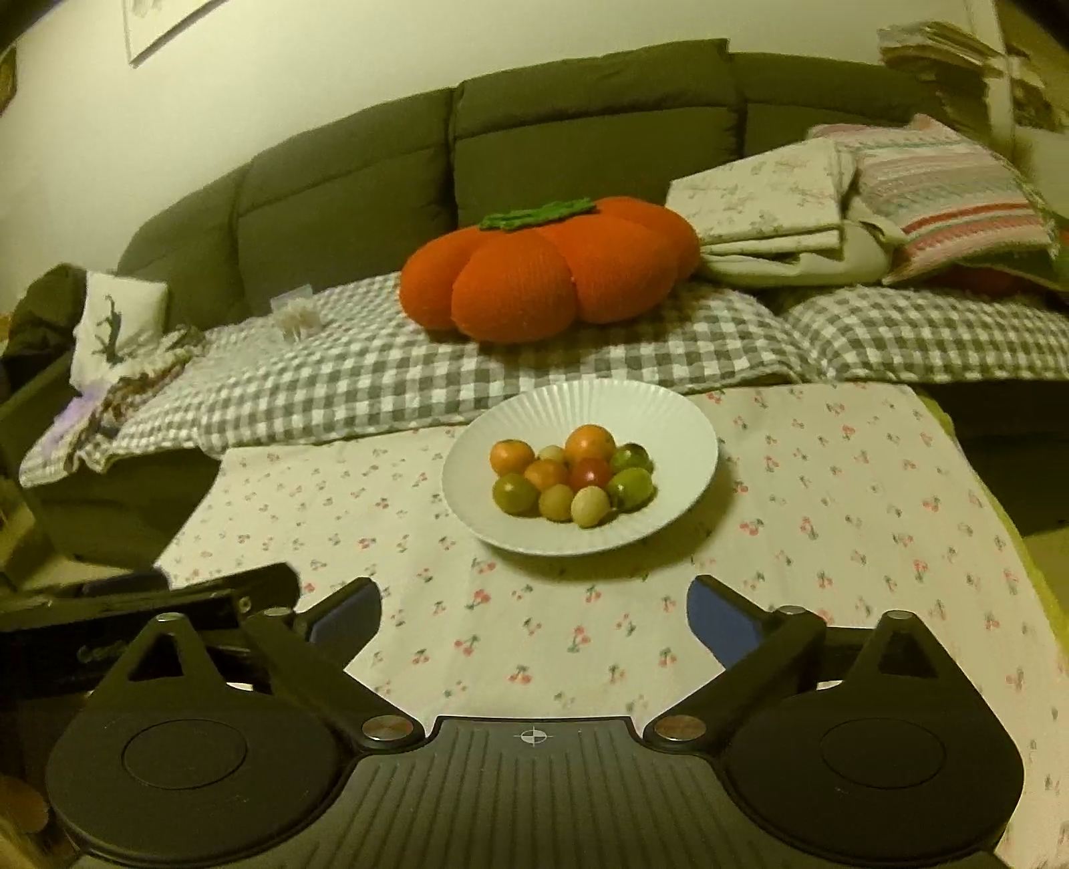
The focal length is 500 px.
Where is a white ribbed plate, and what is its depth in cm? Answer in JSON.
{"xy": [675, 428], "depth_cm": 38.6}
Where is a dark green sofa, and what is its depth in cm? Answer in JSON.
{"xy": [374, 180], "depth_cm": 89.5}
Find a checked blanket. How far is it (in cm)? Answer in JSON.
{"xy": [347, 381], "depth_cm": 53.7}
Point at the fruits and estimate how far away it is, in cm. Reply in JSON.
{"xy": [574, 478], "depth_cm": 36.3}
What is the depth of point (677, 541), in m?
0.331
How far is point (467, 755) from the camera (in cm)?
5.3
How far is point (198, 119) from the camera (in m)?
0.952
